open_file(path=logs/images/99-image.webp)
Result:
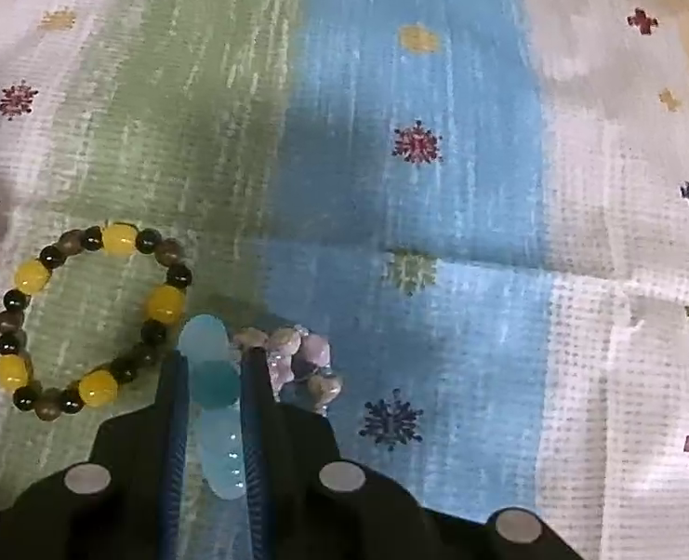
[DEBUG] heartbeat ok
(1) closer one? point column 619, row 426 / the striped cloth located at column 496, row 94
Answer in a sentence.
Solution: In the depth comparison of point column 619, row 426 and the striped cloth located at column 496, row 94, the closer one is point column 619, row 426.
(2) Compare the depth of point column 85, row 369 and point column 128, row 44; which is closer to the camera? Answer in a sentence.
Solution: For point column 85, row 369 versus point column 128, row 44, closer to the camera is point column 85, row 369.
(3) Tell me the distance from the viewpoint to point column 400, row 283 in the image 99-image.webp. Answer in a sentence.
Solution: From the look of it, point column 400, row 283 in the image 99-image.webp is 22.0 cm from the camera.
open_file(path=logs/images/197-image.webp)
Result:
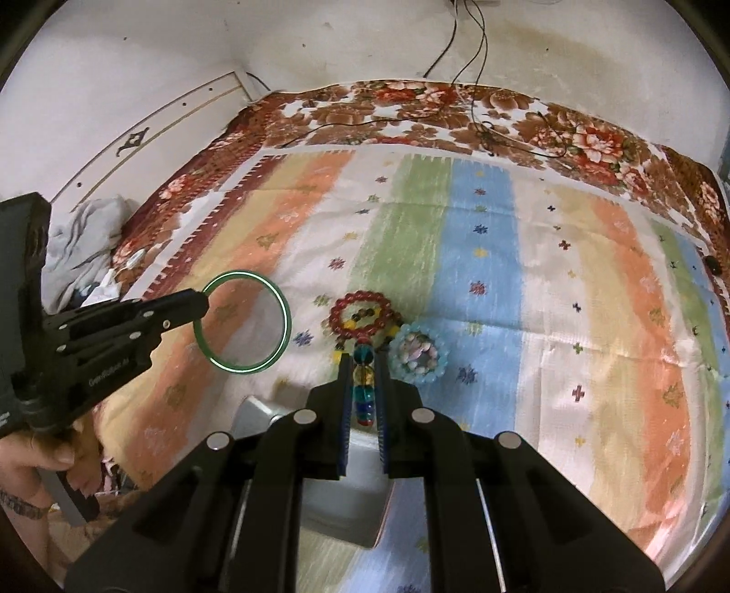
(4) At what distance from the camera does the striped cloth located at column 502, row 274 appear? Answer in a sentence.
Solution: Looking through the camera, the striped cloth located at column 502, row 274 is about 34.2 cm away.
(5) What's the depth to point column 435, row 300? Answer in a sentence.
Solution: In this image, the depth of point column 435, row 300 is roughly 33.4 cm.
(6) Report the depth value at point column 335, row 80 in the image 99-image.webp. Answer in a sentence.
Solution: From the lens, point column 335, row 80 in the image 99-image.webp is about 25.4 cm away.
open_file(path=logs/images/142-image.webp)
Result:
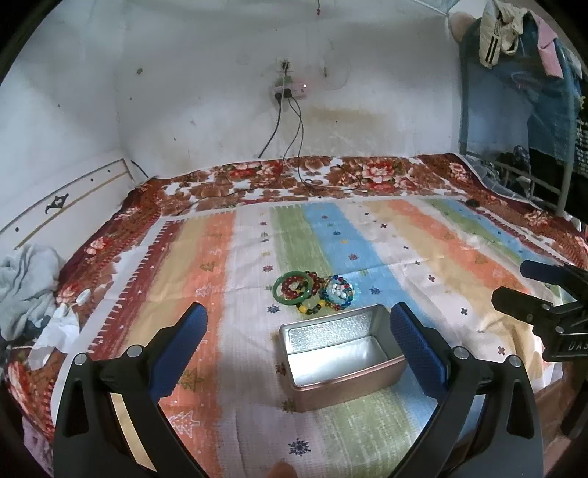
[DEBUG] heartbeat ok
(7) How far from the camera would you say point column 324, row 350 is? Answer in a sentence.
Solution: Point column 324, row 350 lies at roughly 29.7 cm from the camera.
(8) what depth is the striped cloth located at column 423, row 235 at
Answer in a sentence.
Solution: Along the camera's viewing axis, the striped cloth located at column 423, row 235 is 57.2 cm out.
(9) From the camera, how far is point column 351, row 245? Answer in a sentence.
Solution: Measured from the camera, point column 351, row 245 is 54.0 cm away.
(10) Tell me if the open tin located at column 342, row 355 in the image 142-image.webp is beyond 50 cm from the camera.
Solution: No
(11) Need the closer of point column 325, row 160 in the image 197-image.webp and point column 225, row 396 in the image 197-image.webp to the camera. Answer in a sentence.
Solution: Depth-wise, of point column 325, row 160 in the image 197-image.webp and point column 225, row 396 in the image 197-image.webp, the nearer is point column 225, row 396 in the image 197-image.webp.
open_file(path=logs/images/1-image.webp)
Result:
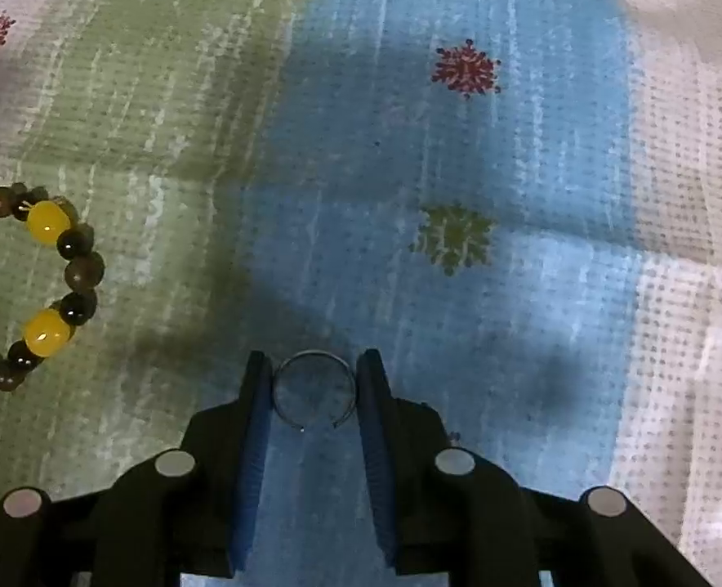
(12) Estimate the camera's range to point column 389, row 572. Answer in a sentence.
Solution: The camera is separated from point column 389, row 572 by 11.9 cm.
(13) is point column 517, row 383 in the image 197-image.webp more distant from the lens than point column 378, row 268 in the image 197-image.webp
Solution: No
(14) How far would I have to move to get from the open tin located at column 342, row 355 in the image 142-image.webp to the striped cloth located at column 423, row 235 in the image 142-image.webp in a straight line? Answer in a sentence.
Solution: Measured in 3D, the distance from the open tin located at column 342, row 355 in the image 142-image.webp to the striped cloth located at column 423, row 235 in the image 142-image.webp is 44.6 cm.
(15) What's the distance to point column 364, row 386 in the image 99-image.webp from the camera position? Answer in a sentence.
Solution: The camera depth at point column 364, row 386 in the image 99-image.webp is 20.6 cm.
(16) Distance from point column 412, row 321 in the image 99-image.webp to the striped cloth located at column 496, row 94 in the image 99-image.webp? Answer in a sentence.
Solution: Point column 412, row 321 in the image 99-image.webp lies at a distance from the striped cloth located at column 496, row 94 in the image 99-image.webp of about 12.0 cm.
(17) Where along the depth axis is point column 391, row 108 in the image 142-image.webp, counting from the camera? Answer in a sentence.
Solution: Relative to the camera, point column 391, row 108 in the image 142-image.webp sits at a depth of 105.4 cm.
